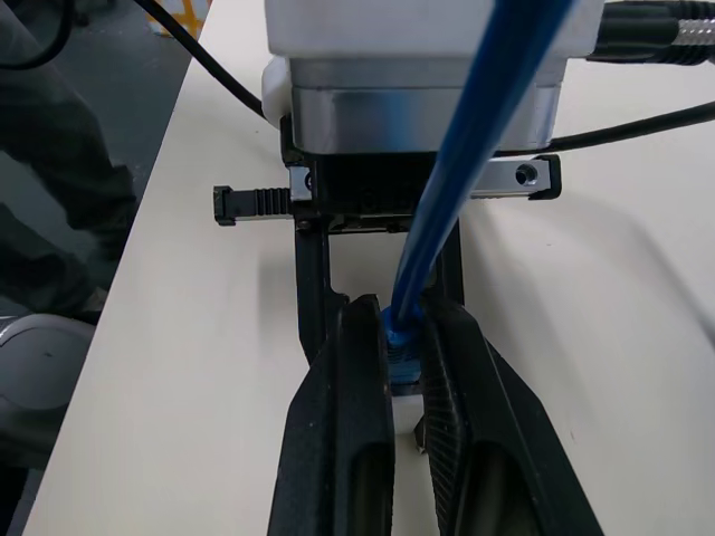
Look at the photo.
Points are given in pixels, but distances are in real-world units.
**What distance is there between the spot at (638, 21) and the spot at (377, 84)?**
Looks like 0.059 m.

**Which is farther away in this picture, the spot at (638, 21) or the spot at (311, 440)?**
The more distant is the spot at (638, 21).

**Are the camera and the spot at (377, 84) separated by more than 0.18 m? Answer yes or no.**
No.

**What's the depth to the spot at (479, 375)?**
0.068 m or so.

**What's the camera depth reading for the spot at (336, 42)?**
Roughly 0.065 m.

